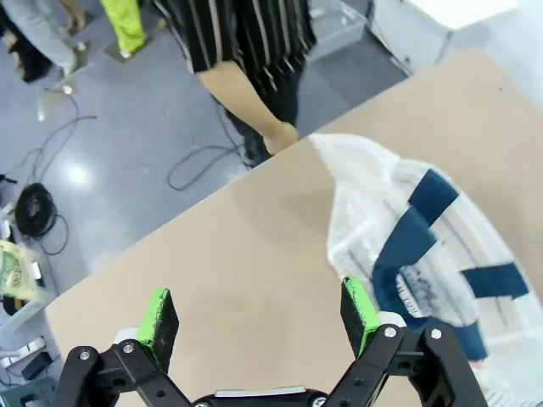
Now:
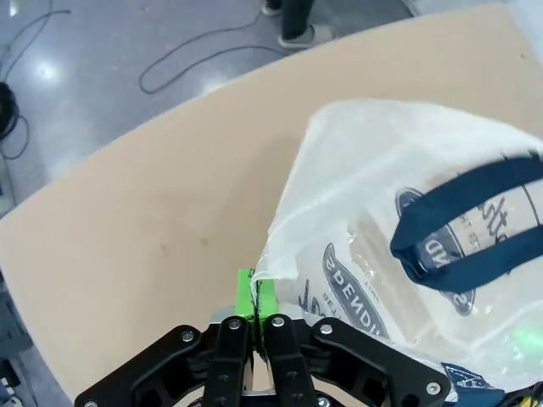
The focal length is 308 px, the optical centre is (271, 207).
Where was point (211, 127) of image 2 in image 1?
[234, 210]
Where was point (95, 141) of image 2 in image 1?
[132, 237]
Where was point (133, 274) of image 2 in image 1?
[179, 337]
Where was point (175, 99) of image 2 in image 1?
[203, 194]
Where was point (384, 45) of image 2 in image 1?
[367, 116]
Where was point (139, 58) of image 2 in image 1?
[165, 159]
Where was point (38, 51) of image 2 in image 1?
[70, 154]
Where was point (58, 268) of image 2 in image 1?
[110, 336]
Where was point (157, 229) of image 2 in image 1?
[197, 297]
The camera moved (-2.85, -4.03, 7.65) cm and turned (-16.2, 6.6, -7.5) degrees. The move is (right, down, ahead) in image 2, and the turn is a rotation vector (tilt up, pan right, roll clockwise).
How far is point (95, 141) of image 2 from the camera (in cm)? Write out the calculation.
In image 1: (132, 237)
Lens distortion: too large to triangulate
Depth: about 127.2 cm
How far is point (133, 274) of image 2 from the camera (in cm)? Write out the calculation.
In image 1: (179, 337)
Lens distortion: too large to triangulate
Depth: about 40.0 cm
